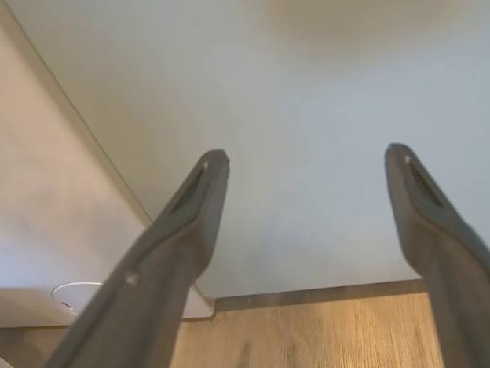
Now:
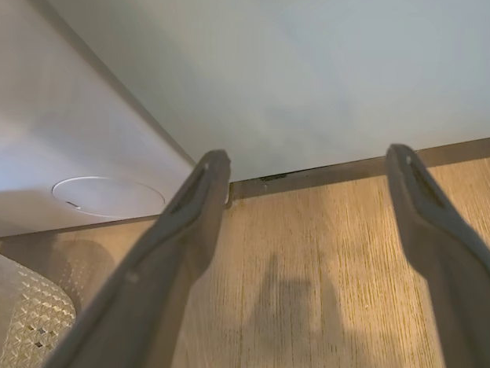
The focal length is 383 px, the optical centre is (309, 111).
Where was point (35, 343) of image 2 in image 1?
out of view
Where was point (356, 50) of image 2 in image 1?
[343, 202]
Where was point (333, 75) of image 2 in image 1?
[323, 218]
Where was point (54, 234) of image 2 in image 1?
[35, 331]
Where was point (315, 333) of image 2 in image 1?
out of view
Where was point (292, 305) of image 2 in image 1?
out of view
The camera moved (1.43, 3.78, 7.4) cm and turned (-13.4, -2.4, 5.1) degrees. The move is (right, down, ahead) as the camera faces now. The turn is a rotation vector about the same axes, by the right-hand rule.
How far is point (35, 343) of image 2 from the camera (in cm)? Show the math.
Same point in image 1: out of view, so can't triangulate
Estimated depth ≈ 36.0 cm
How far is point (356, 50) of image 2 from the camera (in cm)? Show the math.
Same point in image 1: (343, 202)
Lens distortion: small
Corrected for the turn = (343, 202) rotated by (13.4, 2.4, -5.1) degrees = (362, 107)
Disparity in y = 107 − 50 = 57 px
Pixels from centre = 107 − 111 = -4 px
Depth = (focal length × move down − pixels from centre × move ahead) ÷ disparity = (383 × 3.78 − (-4) × 7.4) ÷ 57 = (1447.74 − (-29.6)) ÷ 57 = 1477.34 ÷ 57 = 25.9 cm
